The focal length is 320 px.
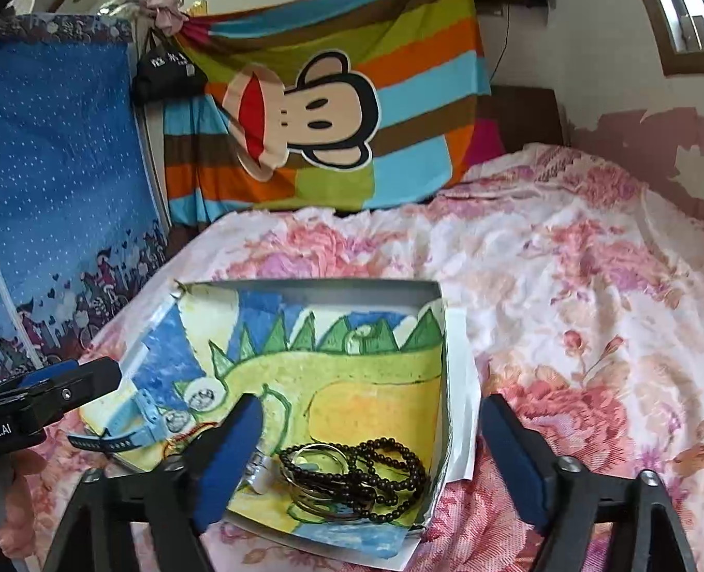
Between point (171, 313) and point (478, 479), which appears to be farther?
point (171, 313)

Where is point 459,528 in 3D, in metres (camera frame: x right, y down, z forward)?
(0.072, 0.164, 0.160)

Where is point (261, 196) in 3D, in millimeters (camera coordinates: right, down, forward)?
(-355, -352, 1176)

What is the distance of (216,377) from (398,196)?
0.869m

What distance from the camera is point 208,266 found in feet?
1.657

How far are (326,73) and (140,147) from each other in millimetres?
897

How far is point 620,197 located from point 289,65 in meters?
1.455

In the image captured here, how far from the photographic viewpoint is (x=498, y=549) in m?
0.122

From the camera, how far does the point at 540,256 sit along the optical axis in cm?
46.6

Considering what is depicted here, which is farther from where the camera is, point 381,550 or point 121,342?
point 121,342

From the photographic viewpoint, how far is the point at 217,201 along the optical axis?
1215mm

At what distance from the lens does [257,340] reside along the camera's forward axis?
342 mm

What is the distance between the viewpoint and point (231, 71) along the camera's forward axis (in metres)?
1.213

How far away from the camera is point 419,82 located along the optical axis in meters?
1.152

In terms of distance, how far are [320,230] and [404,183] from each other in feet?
1.867

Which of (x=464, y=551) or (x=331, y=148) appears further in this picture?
(x=331, y=148)

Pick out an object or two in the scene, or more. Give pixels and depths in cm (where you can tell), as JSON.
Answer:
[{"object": "black bead necklace", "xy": [367, 476]}, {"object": "flowered bedspread", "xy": [600, 326], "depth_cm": 28.3}, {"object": "blue curtain", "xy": [56, 196]}]

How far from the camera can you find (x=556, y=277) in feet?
1.313
